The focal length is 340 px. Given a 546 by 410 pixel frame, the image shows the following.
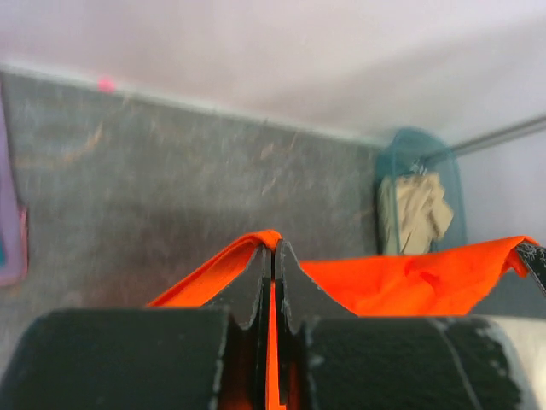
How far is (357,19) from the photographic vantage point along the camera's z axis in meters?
0.385

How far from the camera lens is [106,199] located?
17.22 inches

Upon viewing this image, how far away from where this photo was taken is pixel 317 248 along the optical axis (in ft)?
2.038

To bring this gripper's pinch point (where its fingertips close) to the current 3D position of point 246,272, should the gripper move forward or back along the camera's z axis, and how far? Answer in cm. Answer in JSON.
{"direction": "back", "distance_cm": 4.7}

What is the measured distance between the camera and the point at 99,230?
0.426 metres

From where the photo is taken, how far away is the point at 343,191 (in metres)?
0.687

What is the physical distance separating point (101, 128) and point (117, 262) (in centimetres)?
18.2

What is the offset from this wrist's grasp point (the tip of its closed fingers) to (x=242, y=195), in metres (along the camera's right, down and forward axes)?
(-0.056, -0.037, 0.405)

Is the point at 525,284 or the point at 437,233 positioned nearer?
the point at 525,284

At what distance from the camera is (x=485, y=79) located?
0.538 metres

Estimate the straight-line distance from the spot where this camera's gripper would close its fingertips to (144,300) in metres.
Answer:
0.356

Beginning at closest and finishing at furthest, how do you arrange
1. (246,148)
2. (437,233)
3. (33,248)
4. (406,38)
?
(33,248), (406,38), (246,148), (437,233)

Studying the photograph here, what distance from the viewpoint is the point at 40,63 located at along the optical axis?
1.356ft

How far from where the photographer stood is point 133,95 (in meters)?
0.481

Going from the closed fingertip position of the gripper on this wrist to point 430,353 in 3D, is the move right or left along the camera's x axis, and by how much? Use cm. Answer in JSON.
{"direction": "right", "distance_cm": 1.6}

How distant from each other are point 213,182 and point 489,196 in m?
0.652

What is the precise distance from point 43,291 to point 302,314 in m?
0.423

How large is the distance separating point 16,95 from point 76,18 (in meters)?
0.133

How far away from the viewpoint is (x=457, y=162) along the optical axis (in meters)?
0.848

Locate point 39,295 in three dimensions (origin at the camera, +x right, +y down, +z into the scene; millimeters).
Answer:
(-274, 103, 380)

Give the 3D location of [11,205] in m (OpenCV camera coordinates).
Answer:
(-0.288, -0.001, 0.358)

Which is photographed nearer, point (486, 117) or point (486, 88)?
point (486, 88)

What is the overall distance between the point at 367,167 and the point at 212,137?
36.7 cm

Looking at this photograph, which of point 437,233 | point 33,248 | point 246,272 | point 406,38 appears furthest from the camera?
point 437,233

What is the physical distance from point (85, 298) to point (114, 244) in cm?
7.2

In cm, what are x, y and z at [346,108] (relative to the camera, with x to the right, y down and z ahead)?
(12.5, -17.7, 60.6)
